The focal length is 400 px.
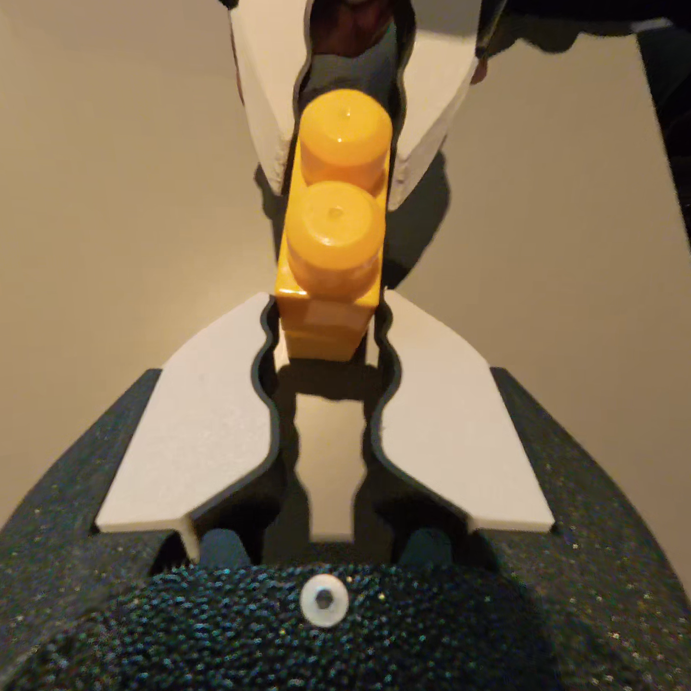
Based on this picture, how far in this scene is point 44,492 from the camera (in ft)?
0.212

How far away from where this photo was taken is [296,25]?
12.1 centimetres

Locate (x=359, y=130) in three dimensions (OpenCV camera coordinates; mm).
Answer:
(3, -60, 108)

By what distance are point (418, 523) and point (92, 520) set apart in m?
0.053

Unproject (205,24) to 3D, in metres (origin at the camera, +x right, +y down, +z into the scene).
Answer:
(-0.090, -0.205, 0.242)

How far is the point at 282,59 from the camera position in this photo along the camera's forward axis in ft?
0.403

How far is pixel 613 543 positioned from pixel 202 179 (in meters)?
0.229

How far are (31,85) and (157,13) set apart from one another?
90mm

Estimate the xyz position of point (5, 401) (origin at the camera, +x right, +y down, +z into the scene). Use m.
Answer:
(-0.157, 0.025, 0.175)

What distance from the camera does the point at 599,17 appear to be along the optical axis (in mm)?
272

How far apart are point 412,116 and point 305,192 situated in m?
0.058

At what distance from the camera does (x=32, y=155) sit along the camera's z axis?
0.678 ft

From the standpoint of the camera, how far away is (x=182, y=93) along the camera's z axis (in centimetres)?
22.7

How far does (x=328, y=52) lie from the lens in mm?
175

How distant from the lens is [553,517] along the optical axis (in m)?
0.067

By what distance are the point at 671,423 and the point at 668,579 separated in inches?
7.38

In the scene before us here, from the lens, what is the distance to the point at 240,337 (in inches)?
4.06
